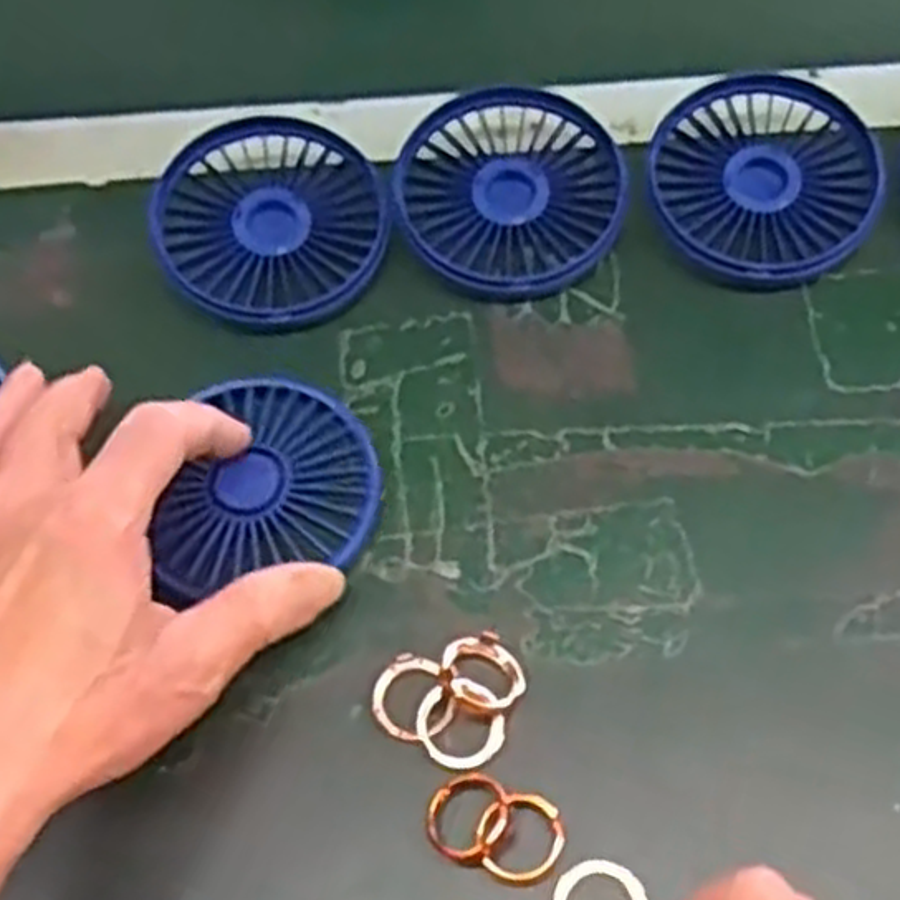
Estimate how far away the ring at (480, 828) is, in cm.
36.0
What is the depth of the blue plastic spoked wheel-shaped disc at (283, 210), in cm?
44.3
